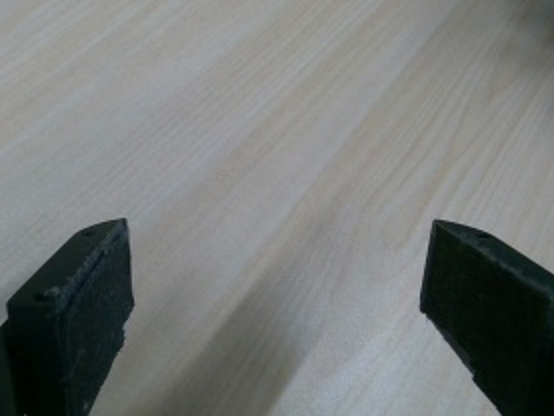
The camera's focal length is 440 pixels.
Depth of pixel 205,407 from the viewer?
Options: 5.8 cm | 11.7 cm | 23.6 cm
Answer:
11.7 cm
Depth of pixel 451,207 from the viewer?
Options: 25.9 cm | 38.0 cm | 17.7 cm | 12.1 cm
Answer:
17.7 cm
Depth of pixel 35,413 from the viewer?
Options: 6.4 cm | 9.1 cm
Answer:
6.4 cm
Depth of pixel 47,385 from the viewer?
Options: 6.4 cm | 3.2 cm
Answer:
6.4 cm
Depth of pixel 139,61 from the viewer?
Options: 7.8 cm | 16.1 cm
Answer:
16.1 cm
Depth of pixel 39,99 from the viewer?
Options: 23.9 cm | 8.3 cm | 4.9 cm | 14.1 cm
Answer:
14.1 cm
